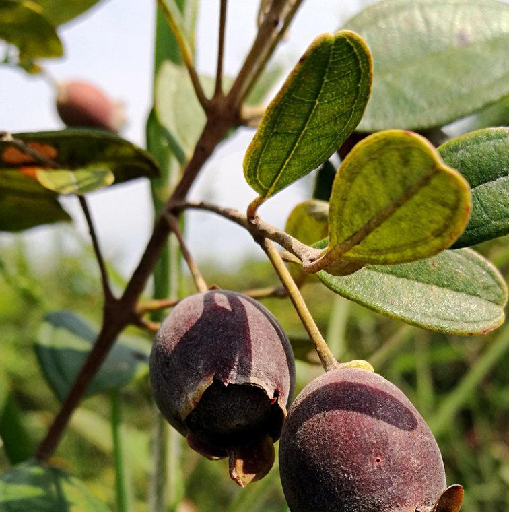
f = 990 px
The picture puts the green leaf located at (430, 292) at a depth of 9.3 cm.
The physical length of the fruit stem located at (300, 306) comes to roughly 1.3 cm.
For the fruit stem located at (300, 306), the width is 0.1 cm.
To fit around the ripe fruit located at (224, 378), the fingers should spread 1.3 cm.
